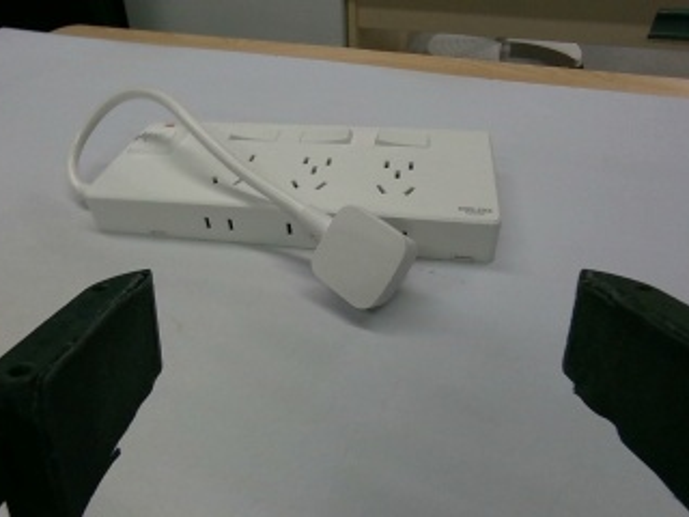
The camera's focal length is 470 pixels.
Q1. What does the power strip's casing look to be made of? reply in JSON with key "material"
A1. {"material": "plastic"}

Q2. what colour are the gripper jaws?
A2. The gripper jaws are very dark, close to black.

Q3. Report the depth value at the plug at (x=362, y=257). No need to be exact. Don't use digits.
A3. nineteen centimetres

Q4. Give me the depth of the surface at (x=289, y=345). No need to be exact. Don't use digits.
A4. nineteen centimetres

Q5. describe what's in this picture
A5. A white multi-socket power strip sits on a pale-covered table with its cable looped over and the plug resting in front, between two dark gripper jaws.

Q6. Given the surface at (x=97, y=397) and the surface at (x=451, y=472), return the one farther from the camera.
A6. the surface at (x=451, y=472)

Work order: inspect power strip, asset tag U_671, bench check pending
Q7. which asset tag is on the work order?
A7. Asset tag U_671

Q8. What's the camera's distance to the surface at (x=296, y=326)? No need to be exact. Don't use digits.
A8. twenty centimetres

